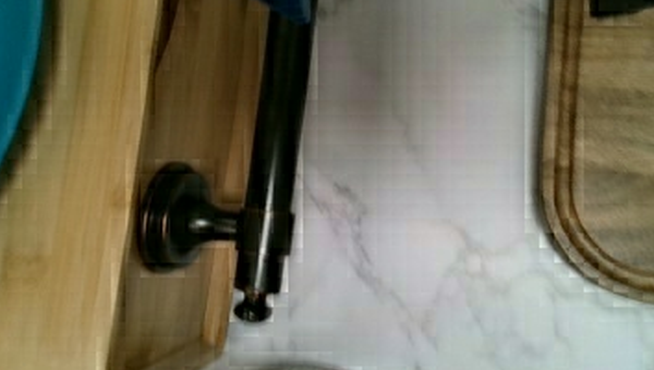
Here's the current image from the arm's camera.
Looking at the point at [300, 178] and the point at [91, 287], the camera sits closer to the point at [91, 287].
The camera sees the point at [357, 12] at a depth of 33.6 centimetres.
Between the point at [416, 32] and the point at [72, 61], the one more in the foreground is the point at [72, 61].
